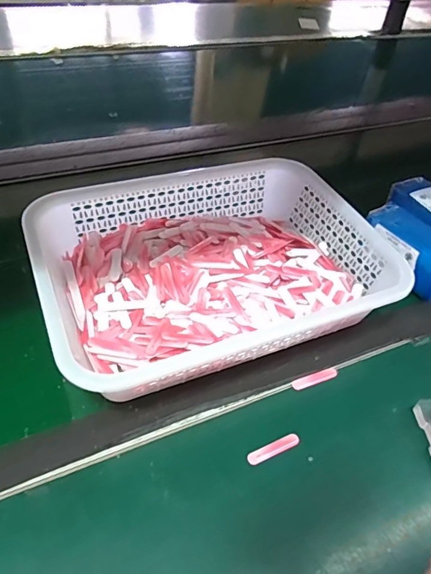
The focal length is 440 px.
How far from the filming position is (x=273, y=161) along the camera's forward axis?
0.581 meters

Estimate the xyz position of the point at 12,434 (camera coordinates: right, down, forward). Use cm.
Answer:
(-17.6, 12.8, 38.0)

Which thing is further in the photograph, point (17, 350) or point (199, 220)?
point (199, 220)

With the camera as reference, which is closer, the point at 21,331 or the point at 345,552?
the point at 345,552

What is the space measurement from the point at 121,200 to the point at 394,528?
428 mm

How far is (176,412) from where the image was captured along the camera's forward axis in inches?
15.68

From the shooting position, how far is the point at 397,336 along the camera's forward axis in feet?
1.617

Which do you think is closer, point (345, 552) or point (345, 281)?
point (345, 552)

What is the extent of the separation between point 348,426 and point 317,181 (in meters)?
0.304

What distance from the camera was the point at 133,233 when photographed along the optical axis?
0.533 metres

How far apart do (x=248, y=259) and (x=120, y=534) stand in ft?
1.016

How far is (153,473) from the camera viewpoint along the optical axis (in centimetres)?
36.2

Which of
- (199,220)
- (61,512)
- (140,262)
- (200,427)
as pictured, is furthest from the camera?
(199,220)

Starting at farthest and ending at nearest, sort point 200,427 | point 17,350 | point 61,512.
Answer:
1. point 17,350
2. point 200,427
3. point 61,512

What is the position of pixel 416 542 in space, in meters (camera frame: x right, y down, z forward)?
(0.159, 0.202, 0.347)

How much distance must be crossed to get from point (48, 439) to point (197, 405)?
0.133 meters

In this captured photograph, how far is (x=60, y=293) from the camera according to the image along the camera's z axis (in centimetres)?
45.6

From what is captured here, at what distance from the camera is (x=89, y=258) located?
49.8 centimetres

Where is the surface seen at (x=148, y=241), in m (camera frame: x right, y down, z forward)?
(-0.081, -0.055, 0.528)

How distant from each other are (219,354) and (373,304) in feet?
0.548

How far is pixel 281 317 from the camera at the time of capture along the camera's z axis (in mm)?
475

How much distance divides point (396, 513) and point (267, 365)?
167 mm

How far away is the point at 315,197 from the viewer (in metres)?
0.565
